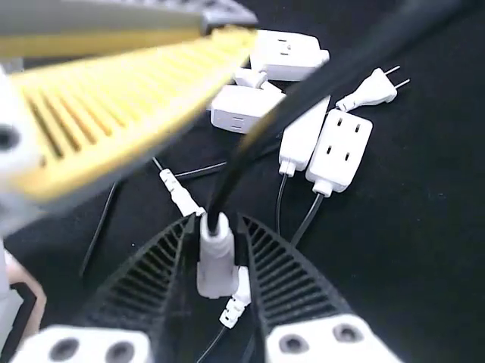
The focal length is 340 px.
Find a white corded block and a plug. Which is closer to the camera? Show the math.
White corded block: pixel (238, 107), depth ≈ 22.0 cm
Plug: pixel (376, 90), depth ≈ 24.3 cm
Comparison: 22.0 < 24.3
Closer: white corded block
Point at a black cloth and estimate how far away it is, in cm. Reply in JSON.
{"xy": [396, 241], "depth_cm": 21.9}
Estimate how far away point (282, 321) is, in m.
0.081
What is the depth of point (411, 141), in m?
0.241
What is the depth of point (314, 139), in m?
0.214
